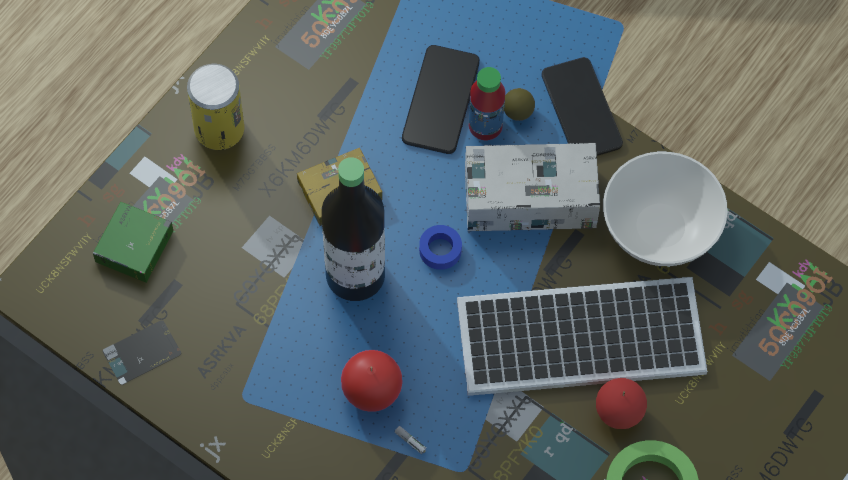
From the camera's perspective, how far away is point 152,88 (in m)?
3.990

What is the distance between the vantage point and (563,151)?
9.901ft

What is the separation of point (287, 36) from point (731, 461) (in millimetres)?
821

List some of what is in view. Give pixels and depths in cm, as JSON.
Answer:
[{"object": "can", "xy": [216, 106], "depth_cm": 297.9}]

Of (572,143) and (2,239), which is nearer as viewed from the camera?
(572,143)

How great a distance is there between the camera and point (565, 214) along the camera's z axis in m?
3.004

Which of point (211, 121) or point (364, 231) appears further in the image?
point (211, 121)

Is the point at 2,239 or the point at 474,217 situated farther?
the point at 2,239

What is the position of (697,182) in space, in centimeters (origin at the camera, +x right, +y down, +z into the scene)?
(35.2, -7.4, 303.9)

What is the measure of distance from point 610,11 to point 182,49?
2.416 ft

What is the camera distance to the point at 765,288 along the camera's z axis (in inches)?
118.61

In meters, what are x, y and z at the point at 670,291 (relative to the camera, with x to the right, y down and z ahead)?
(0.312, 0.065, 2.991)

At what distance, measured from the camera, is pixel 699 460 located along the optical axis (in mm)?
2915

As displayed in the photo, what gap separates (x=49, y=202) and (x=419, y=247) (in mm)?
1079

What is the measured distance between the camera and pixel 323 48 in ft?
10.344

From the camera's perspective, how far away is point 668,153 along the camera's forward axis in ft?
9.925

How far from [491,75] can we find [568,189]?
17.4cm

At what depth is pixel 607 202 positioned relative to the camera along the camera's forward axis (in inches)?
118.49
